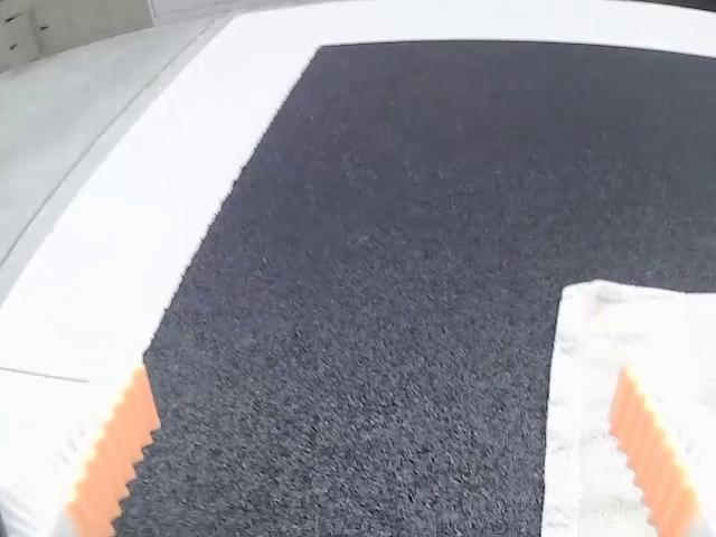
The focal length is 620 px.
what is distance of the towel @ (582, 393) to the camera
In centimeters, please.
32.8 cm
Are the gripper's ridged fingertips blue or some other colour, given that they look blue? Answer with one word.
Orange
Camera distance of the surface at (34, 226), in centimeters?
196.3 cm
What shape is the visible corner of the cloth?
It is roughly a right angle, slightly rounded.
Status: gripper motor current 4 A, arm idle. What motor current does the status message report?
4 A
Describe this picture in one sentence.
Two orange ridged gripper fingers are seen over a dark, speckled mat with a white border, with a white cloth lying at the lower right.
